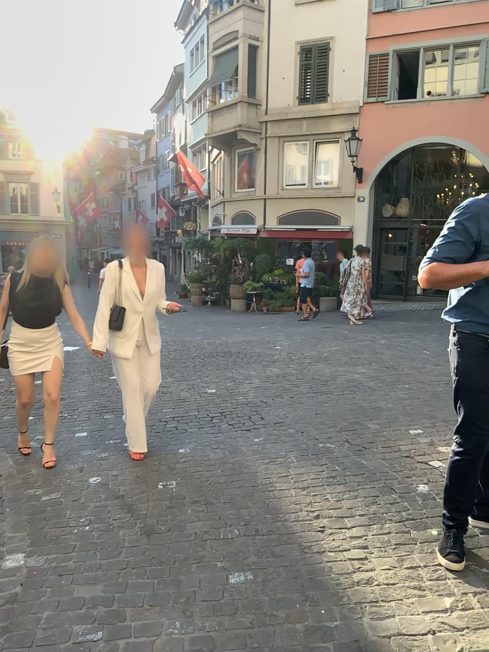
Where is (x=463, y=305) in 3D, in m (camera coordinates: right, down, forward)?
(0.90, -0.05, 2.22)

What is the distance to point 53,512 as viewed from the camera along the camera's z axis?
3.05m

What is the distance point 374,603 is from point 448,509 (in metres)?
0.59

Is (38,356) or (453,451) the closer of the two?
(453,451)

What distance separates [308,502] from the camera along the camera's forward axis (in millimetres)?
3080

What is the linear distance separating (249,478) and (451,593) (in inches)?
59.1

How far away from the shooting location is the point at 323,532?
2719 millimetres

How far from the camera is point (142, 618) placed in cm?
205

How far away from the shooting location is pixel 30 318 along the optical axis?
3658 mm

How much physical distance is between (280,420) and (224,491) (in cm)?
147

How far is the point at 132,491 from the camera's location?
3.30 m

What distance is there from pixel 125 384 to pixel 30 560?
1.45 m

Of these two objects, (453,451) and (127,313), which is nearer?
(453,451)

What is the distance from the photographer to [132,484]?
3.43 meters

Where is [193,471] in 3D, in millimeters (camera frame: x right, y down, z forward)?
(-332, 1012, 3602)

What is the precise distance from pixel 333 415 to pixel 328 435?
0.53 metres

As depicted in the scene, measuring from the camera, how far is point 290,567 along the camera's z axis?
94.3 inches

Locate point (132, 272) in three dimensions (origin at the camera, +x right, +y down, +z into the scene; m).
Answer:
(-0.76, -0.32, 3.72)

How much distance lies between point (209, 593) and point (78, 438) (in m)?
2.46

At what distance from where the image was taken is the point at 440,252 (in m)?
2.33
